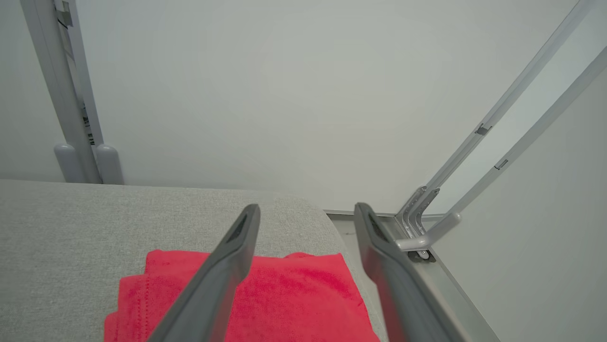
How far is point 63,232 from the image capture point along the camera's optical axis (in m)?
0.213

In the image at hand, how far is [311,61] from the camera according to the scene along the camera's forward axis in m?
0.406

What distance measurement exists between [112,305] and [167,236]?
0.076 m

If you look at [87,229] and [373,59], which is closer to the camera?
[87,229]

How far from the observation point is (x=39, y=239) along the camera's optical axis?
20.1 cm

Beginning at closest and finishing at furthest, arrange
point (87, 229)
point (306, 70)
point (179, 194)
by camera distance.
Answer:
point (87, 229)
point (179, 194)
point (306, 70)

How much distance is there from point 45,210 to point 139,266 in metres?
0.118

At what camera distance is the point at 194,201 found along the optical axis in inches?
11.61

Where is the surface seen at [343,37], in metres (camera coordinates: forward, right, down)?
(0.387, 0.068, -0.253)

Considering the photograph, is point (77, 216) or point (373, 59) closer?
point (77, 216)

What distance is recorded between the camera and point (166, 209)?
0.890 ft

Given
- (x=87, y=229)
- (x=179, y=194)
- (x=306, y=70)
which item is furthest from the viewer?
(x=306, y=70)

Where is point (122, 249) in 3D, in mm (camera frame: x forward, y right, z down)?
(219, -172, 56)

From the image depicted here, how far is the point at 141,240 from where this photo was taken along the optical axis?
0.232 m

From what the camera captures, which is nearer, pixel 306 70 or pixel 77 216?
pixel 77 216

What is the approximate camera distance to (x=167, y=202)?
0.280 m

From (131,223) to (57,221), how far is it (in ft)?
0.207

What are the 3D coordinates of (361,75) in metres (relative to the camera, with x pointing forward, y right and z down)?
(0.435, 0.108, -0.213)

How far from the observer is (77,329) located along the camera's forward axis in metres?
0.165

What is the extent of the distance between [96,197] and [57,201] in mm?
34

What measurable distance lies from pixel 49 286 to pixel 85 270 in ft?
0.082

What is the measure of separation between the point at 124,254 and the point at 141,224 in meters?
0.038

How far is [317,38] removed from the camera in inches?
15.22
